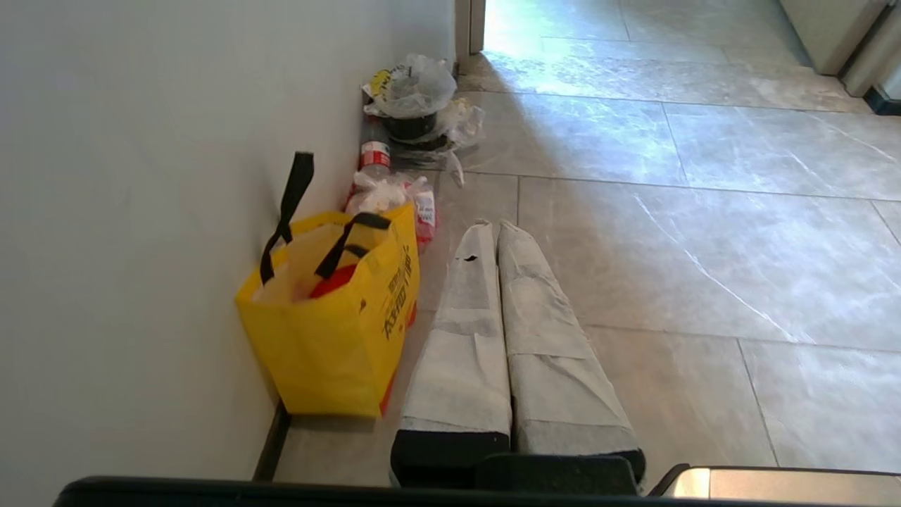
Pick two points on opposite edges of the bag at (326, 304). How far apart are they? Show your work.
Real size ≈ 31.6 cm
Endpoints: (289, 412), (358, 214)
Size in the image = √((358 − 289)² + (412 − 214)²) = 210 px
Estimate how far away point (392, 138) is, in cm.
106.7
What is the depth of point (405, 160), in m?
1.135
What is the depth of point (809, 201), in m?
1.056
